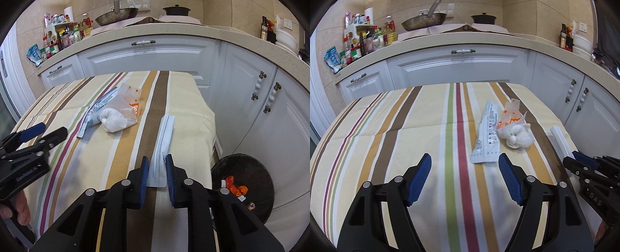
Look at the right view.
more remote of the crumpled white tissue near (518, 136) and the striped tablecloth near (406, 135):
striped tablecloth
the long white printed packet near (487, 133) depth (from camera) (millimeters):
168
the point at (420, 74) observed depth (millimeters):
539
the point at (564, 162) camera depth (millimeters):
127
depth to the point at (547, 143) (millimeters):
179
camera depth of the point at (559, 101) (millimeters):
452
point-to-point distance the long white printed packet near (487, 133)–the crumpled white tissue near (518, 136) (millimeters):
47
